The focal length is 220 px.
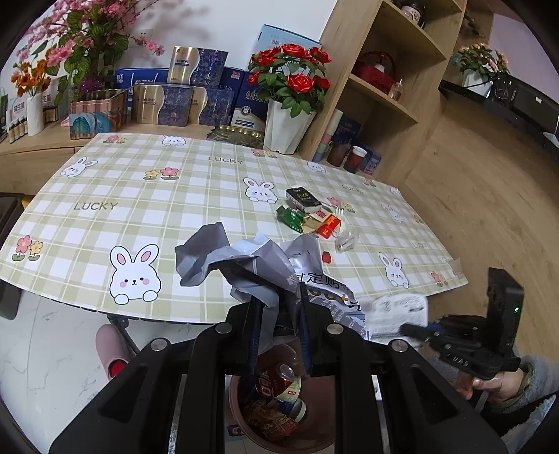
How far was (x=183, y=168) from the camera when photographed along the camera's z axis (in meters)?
0.440

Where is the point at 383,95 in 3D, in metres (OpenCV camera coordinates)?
(0.385, -0.500, 0.603)

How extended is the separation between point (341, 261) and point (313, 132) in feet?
1.781

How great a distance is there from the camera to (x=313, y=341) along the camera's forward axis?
2.89 inches

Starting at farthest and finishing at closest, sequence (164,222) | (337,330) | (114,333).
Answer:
(114,333) > (164,222) > (337,330)

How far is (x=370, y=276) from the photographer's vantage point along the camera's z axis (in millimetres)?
378

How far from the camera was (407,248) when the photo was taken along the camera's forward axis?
0.515 meters

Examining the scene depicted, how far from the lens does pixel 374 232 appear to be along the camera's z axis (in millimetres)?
510

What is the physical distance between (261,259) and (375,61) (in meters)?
1.141

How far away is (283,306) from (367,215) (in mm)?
525

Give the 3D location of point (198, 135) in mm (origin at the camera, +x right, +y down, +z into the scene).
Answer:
(-284, -345, 678)

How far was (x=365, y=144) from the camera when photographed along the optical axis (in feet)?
3.373

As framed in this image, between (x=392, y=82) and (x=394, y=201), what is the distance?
1.908 feet

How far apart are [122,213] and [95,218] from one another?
2.05 inches

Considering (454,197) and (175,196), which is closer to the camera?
(175,196)

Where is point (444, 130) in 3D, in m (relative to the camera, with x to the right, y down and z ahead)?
(0.755, -0.461, 0.671)

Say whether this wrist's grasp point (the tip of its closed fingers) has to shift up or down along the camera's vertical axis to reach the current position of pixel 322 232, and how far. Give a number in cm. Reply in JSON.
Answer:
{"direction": "up", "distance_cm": 3.4}

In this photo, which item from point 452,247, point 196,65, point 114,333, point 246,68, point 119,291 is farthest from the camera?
point 246,68

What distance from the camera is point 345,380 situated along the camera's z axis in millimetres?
50

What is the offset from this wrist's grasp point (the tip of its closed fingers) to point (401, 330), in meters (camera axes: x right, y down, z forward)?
(0.156, 0.089, 0.088)

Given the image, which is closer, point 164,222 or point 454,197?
point 164,222

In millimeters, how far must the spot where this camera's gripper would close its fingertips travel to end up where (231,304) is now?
145

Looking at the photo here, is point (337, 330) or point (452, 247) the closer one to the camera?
point (337, 330)

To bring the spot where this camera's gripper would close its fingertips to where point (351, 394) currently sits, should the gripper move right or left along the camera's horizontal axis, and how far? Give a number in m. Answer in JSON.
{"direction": "right", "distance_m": 0.021}

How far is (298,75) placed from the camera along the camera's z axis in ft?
1.705

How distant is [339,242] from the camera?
405 mm

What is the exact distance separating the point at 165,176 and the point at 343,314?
0.419m
